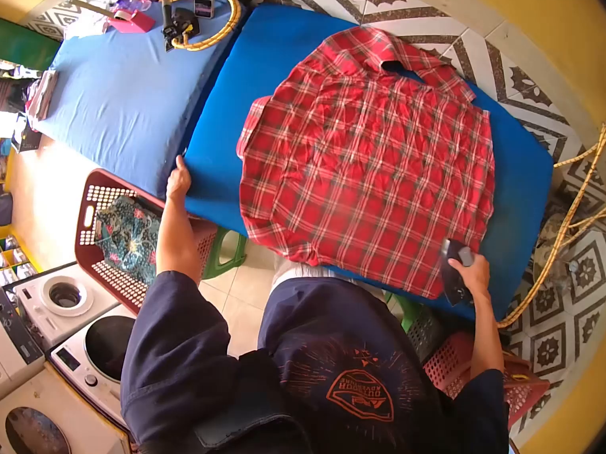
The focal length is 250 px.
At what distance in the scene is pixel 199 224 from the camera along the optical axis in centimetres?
73.0

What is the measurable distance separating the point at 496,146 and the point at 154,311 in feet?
2.984

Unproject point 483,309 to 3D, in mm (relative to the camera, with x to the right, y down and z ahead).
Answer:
(388, 181, 400)

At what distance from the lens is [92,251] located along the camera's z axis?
2.402 ft

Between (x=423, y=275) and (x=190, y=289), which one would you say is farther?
(x=423, y=275)

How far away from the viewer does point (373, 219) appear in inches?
24.04

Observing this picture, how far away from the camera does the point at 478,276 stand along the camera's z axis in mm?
459

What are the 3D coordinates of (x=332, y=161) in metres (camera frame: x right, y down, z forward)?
(0.071, -0.159, 0.579)

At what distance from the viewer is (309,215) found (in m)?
0.609

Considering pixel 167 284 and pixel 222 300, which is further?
pixel 222 300

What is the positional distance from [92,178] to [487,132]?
4.388ft

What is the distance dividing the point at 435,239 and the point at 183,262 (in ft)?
1.976

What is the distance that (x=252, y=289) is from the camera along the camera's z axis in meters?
1.598

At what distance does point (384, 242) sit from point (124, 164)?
812 mm

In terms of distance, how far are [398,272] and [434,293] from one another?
0.142m

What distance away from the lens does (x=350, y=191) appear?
1.936 feet

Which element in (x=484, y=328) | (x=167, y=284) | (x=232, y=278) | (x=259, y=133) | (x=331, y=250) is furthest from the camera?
(x=232, y=278)

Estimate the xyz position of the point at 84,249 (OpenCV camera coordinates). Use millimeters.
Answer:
(-872, 104, 691)

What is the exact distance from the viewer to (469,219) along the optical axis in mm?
579

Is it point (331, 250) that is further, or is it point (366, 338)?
point (331, 250)

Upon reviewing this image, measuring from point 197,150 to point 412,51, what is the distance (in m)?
0.672

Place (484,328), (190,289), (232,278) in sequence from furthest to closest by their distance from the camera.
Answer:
1. (232,278)
2. (484,328)
3. (190,289)

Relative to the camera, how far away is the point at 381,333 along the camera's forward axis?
33.7 cm
